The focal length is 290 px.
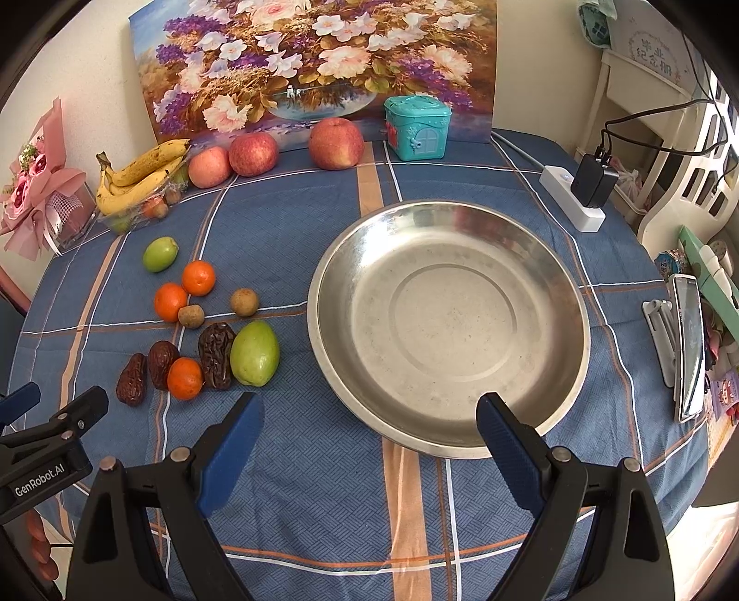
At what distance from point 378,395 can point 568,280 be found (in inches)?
7.75

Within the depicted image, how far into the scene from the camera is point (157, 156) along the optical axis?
292mm

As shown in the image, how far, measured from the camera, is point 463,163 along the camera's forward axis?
35.6cm

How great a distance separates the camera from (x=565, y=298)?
212 mm

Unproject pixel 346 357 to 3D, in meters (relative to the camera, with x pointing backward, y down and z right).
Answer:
(-0.209, 0.030, -0.017)

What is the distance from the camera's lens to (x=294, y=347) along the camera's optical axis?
22.9cm

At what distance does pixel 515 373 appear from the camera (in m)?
0.206

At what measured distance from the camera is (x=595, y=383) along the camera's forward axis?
191mm

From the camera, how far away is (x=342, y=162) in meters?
0.335

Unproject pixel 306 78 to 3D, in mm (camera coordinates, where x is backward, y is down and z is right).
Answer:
(-307, -360, -94)

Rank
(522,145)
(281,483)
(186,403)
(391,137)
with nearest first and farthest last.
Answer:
(281,483)
(186,403)
(391,137)
(522,145)

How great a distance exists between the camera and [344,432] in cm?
19.3

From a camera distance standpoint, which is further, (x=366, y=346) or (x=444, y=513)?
(x=366, y=346)

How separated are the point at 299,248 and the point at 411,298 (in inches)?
4.99

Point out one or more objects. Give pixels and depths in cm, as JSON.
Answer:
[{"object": "steel plate", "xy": [448, 324], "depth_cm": 23.3}]

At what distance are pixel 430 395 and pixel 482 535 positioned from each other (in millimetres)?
118

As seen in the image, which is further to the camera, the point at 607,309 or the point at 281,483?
the point at 607,309

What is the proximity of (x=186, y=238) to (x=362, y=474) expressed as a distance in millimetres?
344
